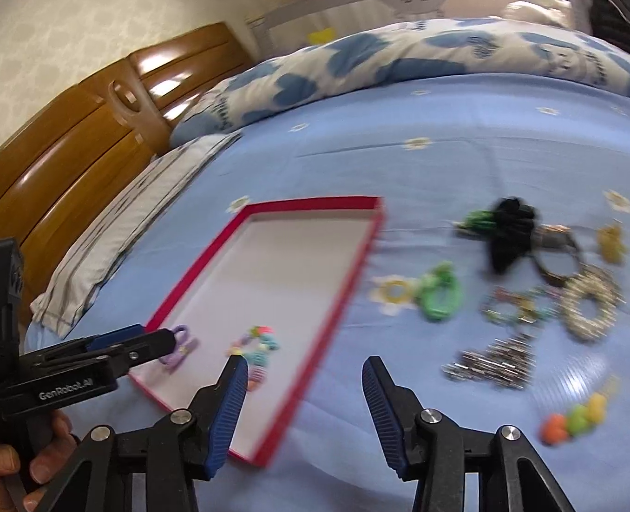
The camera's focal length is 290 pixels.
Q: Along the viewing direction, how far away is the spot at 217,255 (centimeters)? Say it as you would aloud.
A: thirty-seven centimetres
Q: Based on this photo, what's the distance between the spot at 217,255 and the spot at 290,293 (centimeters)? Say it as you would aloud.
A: fourteen centimetres
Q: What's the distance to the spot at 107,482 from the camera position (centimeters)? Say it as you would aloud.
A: four centimetres
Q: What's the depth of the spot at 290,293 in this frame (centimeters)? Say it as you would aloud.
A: twenty-eight centimetres
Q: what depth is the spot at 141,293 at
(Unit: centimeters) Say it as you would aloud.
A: forty centimetres
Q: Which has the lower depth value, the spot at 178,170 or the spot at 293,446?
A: the spot at 293,446
